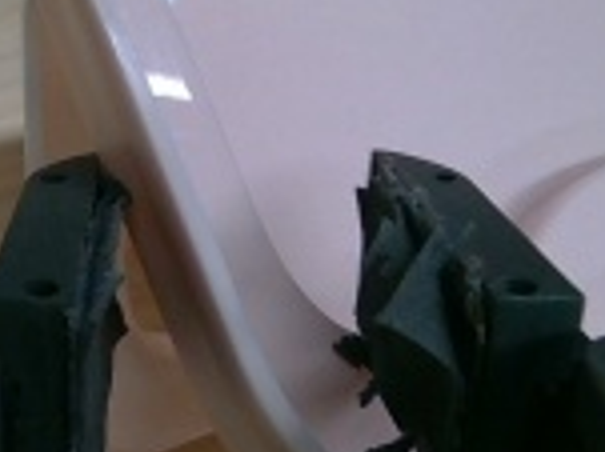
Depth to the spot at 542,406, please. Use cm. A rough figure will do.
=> 8 cm
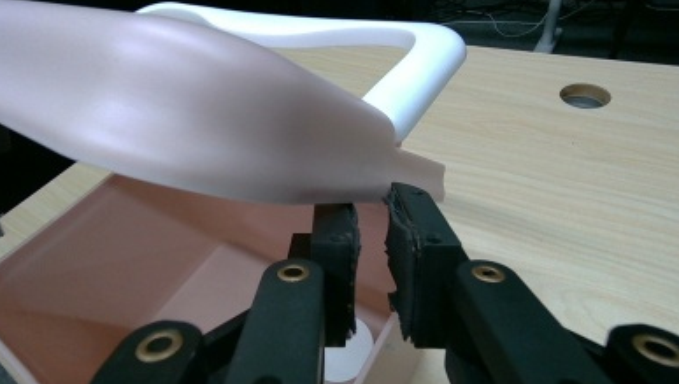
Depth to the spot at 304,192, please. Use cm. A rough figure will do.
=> 8 cm
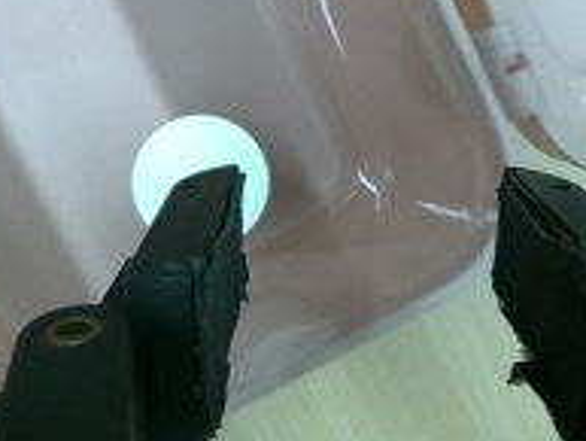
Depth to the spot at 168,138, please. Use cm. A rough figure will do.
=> 19 cm
